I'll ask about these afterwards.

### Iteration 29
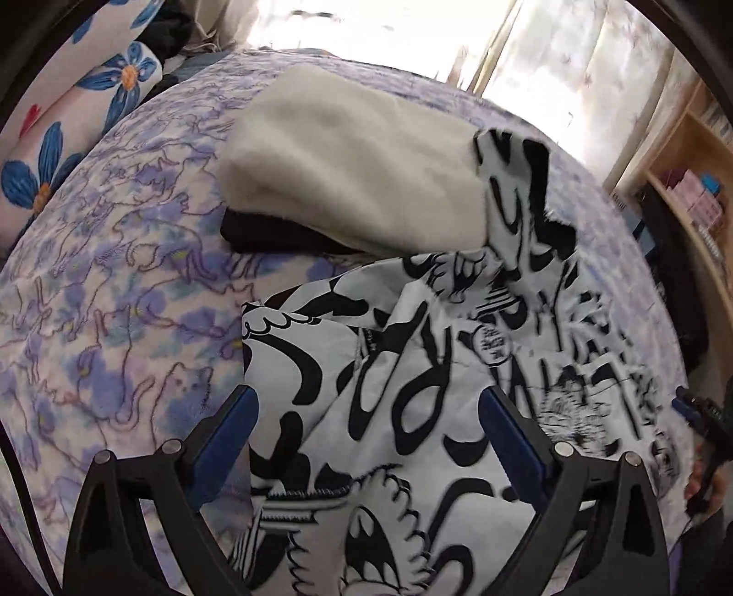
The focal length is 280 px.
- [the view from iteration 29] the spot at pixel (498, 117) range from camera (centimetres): 69.8

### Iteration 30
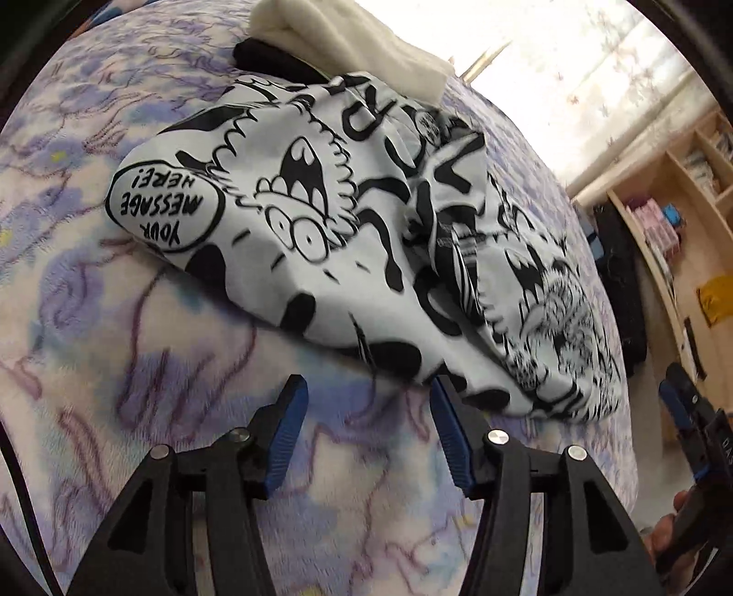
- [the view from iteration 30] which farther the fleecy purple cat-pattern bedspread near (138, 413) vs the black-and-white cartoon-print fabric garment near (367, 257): black-and-white cartoon-print fabric garment
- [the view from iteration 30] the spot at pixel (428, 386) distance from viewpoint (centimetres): 15.7
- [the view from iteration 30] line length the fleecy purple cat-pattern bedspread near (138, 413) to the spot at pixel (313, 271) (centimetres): 9.2
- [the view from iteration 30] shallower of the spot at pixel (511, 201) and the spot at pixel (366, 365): spot at pixel (366, 365)
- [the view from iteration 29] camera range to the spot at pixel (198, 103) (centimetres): 35.9
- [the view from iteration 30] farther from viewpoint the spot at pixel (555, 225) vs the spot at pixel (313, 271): spot at pixel (555, 225)
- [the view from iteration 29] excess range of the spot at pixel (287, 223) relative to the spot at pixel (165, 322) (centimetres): 4.8
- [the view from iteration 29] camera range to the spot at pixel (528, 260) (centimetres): 27.3
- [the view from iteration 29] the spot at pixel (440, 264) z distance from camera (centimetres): 23.9
